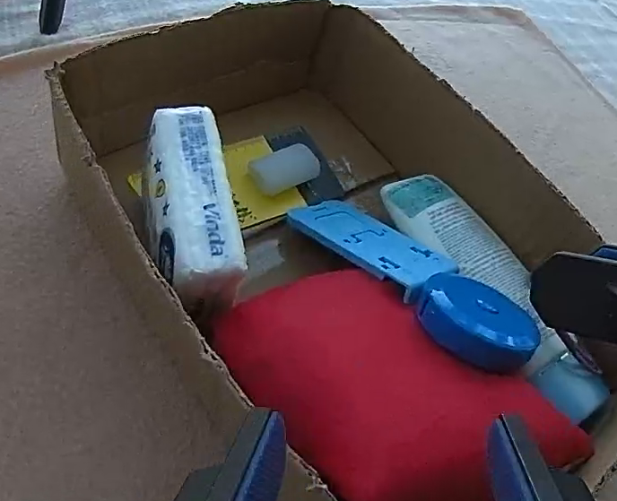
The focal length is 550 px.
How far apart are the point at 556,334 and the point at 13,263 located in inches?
9.71

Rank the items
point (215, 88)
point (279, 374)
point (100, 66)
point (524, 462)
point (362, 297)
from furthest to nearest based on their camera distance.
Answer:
point (215, 88)
point (100, 66)
point (362, 297)
point (279, 374)
point (524, 462)

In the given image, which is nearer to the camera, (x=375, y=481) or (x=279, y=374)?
(x=375, y=481)

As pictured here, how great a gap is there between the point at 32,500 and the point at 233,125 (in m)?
0.21

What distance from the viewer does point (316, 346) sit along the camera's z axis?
18.2cm

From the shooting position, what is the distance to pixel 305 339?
0.18m

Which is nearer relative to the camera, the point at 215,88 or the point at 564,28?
the point at 215,88

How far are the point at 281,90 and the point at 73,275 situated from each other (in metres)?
0.16

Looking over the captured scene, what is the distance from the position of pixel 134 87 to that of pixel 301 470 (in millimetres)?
195

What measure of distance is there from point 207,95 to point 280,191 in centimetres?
7.2

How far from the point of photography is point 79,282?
9.07 inches

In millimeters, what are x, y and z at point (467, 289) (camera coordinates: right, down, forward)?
(62, 15, 210)

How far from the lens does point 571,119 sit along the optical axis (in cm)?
40.2

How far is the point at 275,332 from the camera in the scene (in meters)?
0.19

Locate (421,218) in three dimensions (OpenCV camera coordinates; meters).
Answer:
(0.053, -0.015, 0.255)

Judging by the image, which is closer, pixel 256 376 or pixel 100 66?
pixel 256 376

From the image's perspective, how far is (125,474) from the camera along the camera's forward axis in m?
0.19

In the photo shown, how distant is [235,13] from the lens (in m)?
0.26

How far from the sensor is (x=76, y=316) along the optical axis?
0.725 feet

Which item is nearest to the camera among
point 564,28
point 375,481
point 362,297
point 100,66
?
point 375,481

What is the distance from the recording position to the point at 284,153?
26.9 cm

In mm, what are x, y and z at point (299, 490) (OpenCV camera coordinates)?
(-4, 71, 153)

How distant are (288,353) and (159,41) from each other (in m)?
0.16
